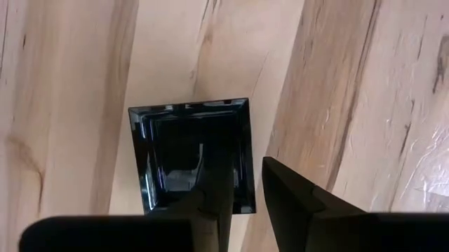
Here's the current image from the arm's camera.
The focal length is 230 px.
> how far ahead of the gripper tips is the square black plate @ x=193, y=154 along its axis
1.3 cm or so.
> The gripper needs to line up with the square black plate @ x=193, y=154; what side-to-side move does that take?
My estimate is 2.9 cm left.
